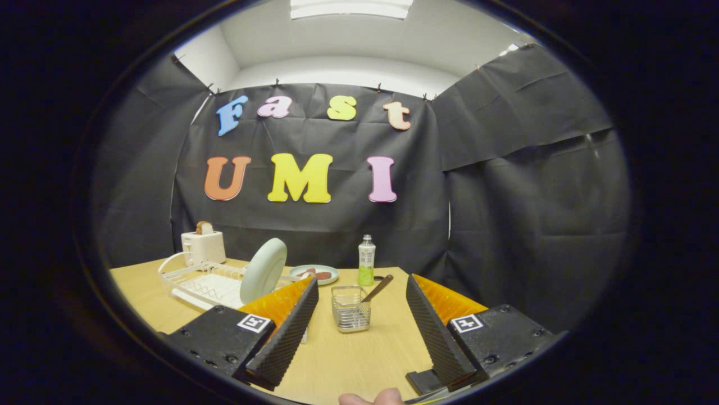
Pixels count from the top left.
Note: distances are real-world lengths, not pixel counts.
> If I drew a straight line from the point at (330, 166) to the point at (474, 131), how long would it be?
roughly 35.0 inches
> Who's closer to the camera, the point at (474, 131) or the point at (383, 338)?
the point at (383, 338)
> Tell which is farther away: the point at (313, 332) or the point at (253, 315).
the point at (313, 332)
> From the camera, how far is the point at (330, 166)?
roughly 39.0 inches
